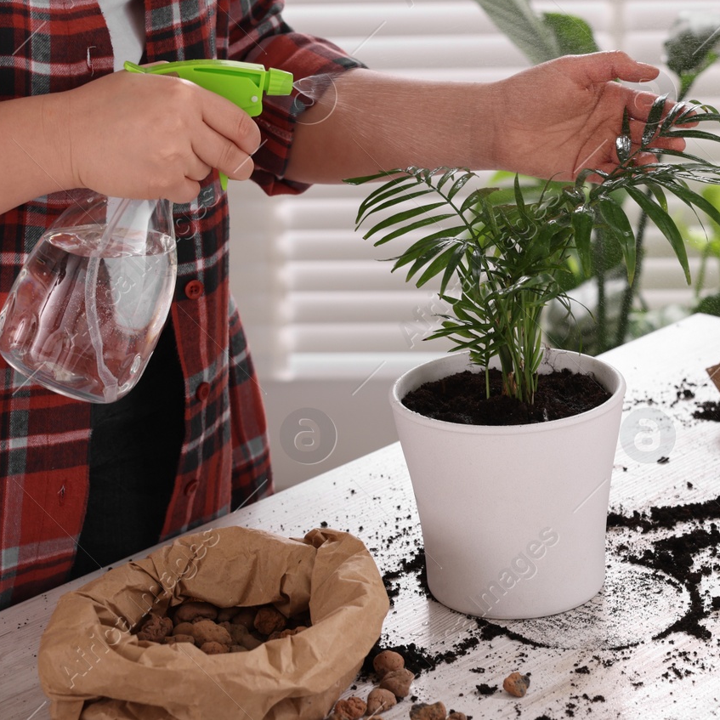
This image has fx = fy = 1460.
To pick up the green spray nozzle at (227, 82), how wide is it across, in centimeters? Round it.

9

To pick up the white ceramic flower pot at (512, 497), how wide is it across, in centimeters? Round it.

15

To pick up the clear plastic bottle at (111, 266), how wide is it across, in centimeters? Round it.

8

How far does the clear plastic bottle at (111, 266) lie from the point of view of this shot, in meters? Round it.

0.83

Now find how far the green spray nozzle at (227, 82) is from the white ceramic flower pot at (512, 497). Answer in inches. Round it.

11

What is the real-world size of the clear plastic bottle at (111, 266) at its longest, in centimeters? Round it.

21

